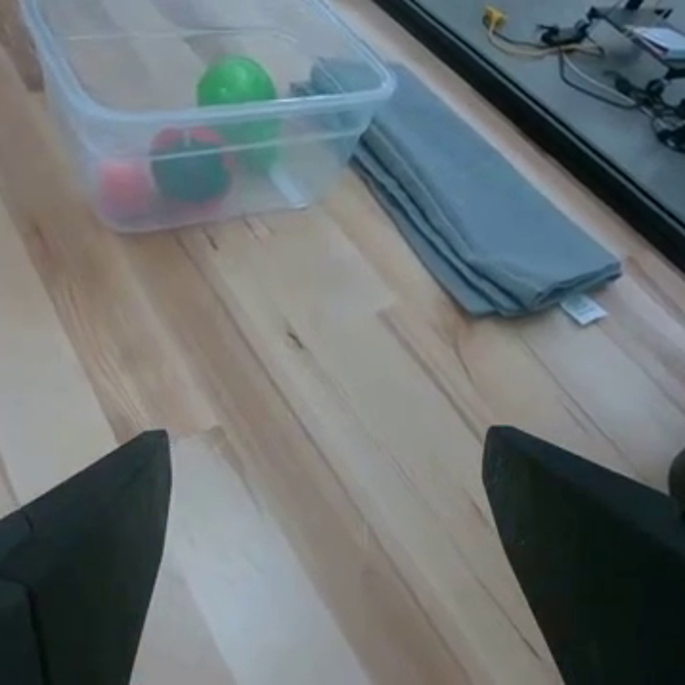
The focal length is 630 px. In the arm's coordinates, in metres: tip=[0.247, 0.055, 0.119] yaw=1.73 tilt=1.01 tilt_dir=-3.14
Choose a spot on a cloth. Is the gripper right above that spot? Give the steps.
Cloth: pixel (511, 257)
Where the gripper would land: (203, 630)
Error right in the image ≈ 0.172 m
Error up in the image ≈ 0.216 m
Image right, in the arm's axes = (cos(yaw), sin(yaw)) = (cos(1.73), sin(1.73)) = (-0.159, 0.987)
Image up, in the arm's axes = (-sin(yaw), cos(yaw)) = (-0.987, -0.159)
Move = error right * image right + error up * image up = 0.172 * (-0.159, 0.987) + 0.216 * (-0.987, -0.159) = (-0.241, 0.135) m
Goal = tip + move = (0.247, 0.055) + (-0.241, 0.135) = (0.006, 0.190) m
Length of the move = sqrt((-0.241)^2 + 0.135^2) = 0.276 m
Lined up (within 0.02 m)? 0.276 >= 0.02, so no
